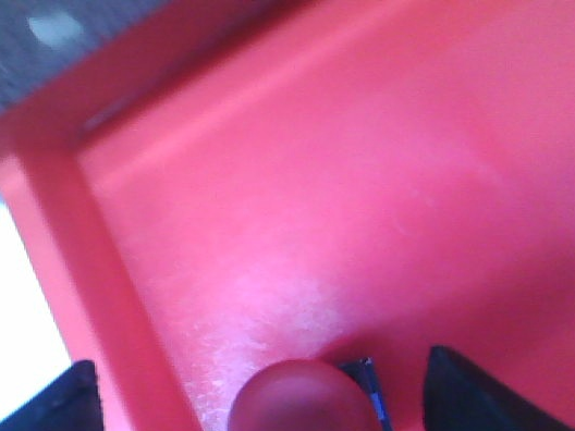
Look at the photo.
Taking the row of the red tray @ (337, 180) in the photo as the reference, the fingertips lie below it.
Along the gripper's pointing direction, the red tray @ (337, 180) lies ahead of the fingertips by 113 mm.
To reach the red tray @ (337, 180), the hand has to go right.
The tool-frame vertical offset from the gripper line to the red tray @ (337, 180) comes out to 21 mm up.
